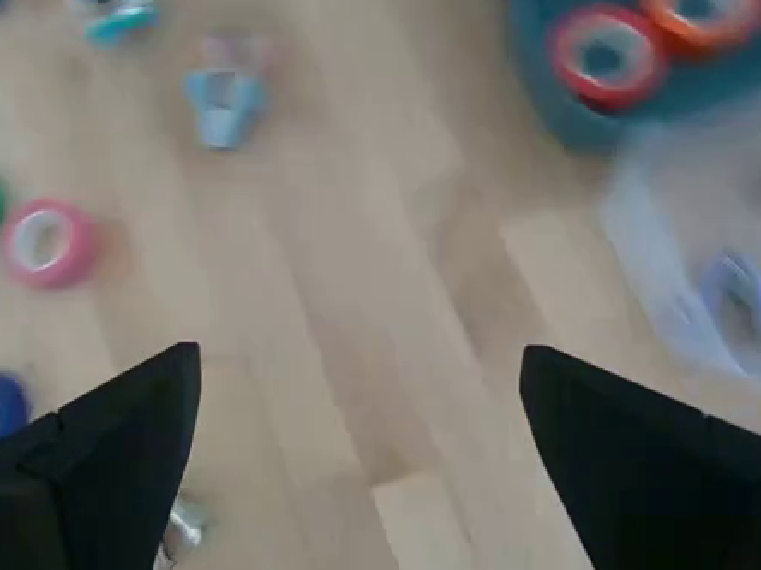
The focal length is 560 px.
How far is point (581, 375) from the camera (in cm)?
8.9
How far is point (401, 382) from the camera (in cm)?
35.7
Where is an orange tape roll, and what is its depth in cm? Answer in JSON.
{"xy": [703, 2], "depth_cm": 33.9}
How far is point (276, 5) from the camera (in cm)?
41.4
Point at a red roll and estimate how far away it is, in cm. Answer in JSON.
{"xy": [48, 233], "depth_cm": 40.2}
